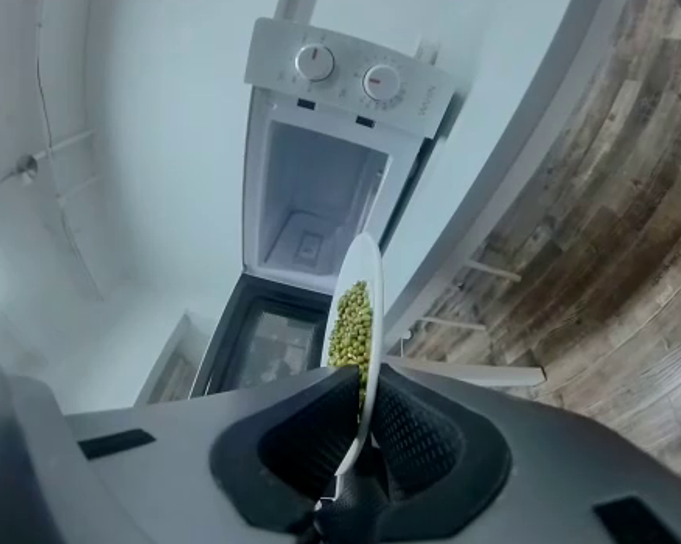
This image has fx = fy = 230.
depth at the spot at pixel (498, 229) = 104.5 cm
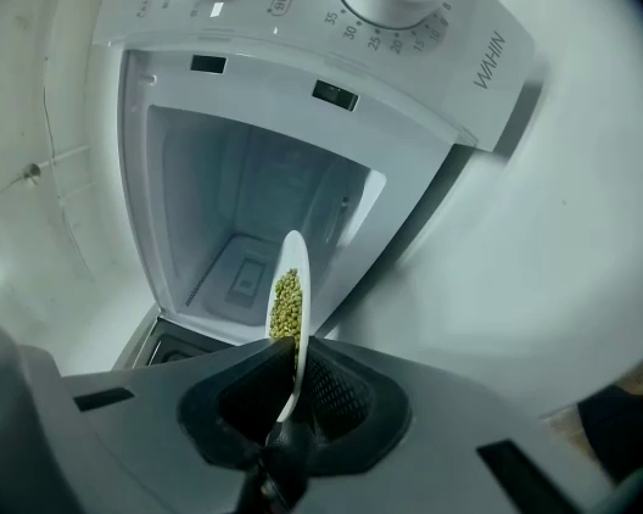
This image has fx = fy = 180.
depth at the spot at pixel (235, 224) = 41.6 cm
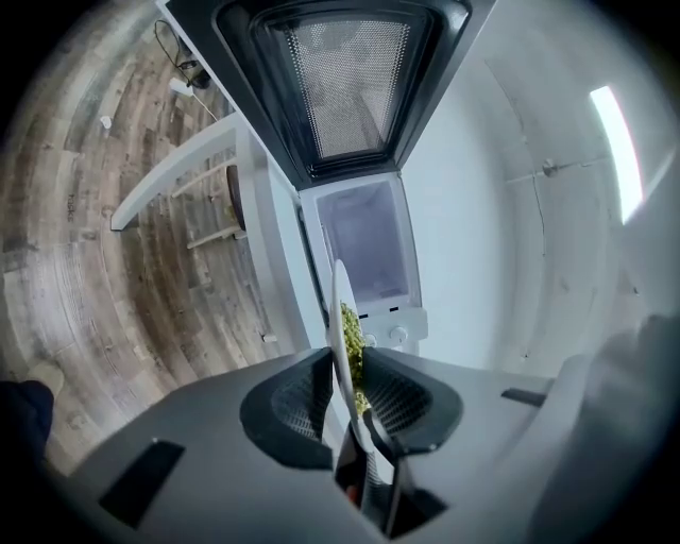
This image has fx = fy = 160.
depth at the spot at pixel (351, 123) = 17.6 cm
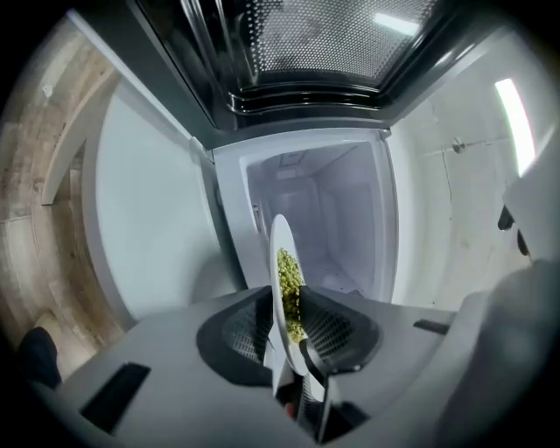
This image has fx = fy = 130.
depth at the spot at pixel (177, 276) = 7.4 cm
